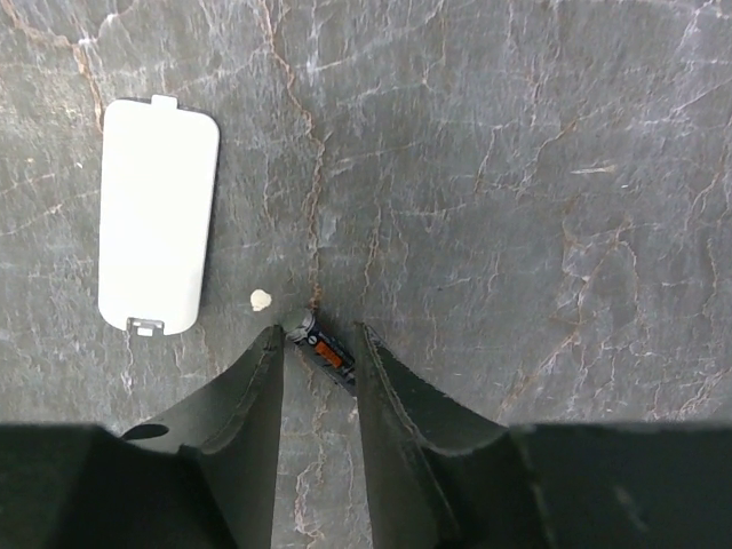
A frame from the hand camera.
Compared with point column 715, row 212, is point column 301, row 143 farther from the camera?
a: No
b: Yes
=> a
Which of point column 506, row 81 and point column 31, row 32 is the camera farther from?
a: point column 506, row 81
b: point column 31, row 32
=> a
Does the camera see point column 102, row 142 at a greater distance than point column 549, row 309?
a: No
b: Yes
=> a
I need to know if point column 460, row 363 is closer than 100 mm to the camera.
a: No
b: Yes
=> a
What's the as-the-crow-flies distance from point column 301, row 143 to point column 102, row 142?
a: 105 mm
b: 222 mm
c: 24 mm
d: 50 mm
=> d
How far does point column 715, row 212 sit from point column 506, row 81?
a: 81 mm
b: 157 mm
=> a
